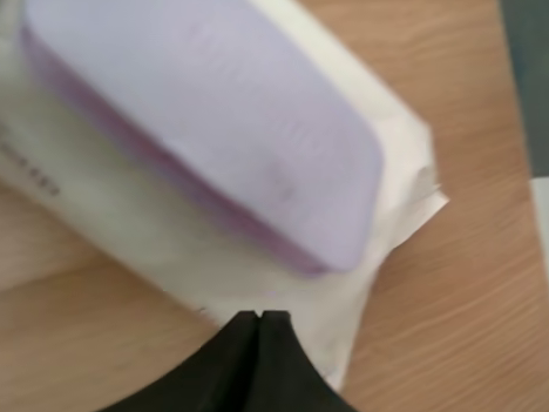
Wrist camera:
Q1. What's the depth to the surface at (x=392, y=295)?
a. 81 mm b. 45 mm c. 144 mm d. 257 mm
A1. d.

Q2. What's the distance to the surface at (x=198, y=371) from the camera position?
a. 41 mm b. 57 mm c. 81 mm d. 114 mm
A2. c.

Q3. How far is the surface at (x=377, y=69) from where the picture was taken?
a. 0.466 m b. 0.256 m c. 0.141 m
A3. b.

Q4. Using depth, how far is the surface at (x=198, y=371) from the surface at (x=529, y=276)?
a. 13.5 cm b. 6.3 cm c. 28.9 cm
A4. c.

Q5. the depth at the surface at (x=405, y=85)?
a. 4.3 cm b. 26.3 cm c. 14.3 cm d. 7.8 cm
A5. b.

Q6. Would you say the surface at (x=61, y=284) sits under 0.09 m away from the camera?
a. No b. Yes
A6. a.

